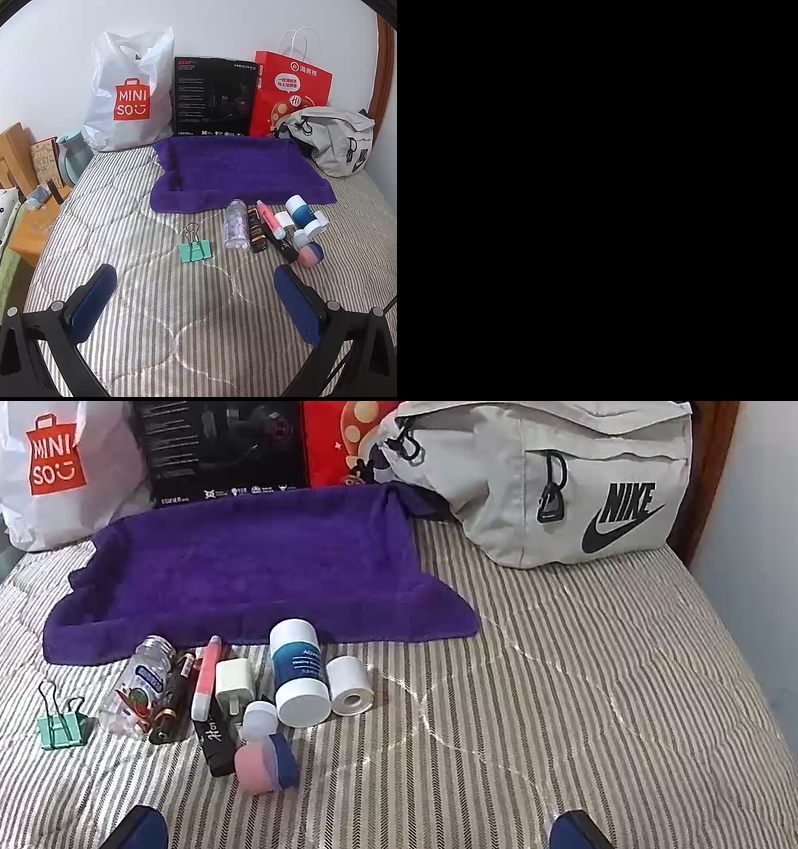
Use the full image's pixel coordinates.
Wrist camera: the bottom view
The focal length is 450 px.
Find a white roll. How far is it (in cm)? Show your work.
Pixel: (350, 686)
Edges: (346, 656), (354, 715)
Size in pixels = sqrt((354 - 346)^2 + (715 - 656)^2) = 60 px
True size ≈ 4.1 cm
Depth = focal length * true size / size in pixels = 450 * 4.1 / 60 = 30.7 cm
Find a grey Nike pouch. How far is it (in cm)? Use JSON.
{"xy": [555, 472], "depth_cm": 33.9}
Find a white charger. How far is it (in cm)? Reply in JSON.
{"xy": [233, 684], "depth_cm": 29.8}
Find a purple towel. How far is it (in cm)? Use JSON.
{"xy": [255, 566], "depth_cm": 42.4}
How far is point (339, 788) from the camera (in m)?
0.27
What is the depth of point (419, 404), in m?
0.35
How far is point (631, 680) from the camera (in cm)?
32.1
